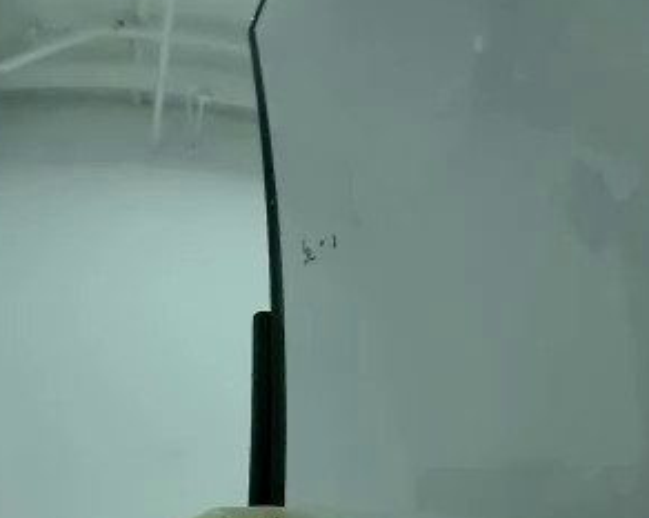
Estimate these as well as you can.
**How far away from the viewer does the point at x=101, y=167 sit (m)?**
1.757 m from the camera.

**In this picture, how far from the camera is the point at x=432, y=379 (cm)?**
The depth is 16.4 cm.

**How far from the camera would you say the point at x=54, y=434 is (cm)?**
Estimated at 98.3 cm.

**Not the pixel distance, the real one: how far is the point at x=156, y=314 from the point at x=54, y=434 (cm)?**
Looks like 77.7 cm.

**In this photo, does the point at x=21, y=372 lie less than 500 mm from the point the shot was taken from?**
nope

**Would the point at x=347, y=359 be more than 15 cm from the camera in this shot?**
yep

